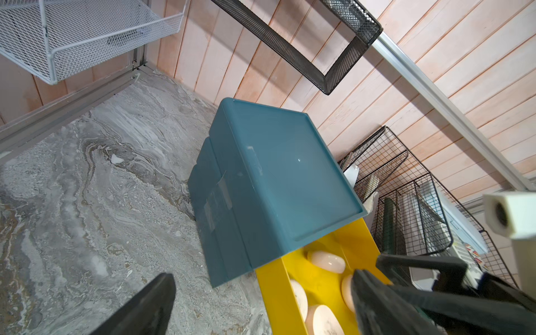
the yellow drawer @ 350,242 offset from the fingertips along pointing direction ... 17 cm
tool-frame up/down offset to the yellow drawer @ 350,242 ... 15 cm down
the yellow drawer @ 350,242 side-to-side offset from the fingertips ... 14 cm right
